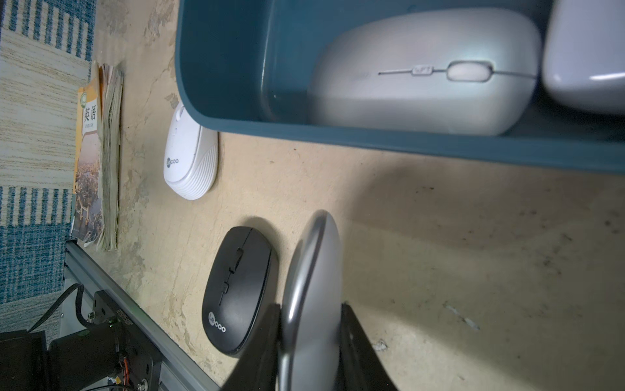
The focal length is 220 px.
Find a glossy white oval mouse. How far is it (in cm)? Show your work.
Position in the image: (189, 163)
Edges: (165, 148), (218, 155)
Span in pixels = sqrt((218 - 165)^2 + (155 - 148)^2) = 53 px
Real span ≈ 5.0 cm
Distance from the camera = focal length * real span / span in pixels = 220 * 5.0 / 53 = 20.8 cm
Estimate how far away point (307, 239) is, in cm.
8.7
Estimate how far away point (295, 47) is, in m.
0.17
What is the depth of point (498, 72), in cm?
9.0
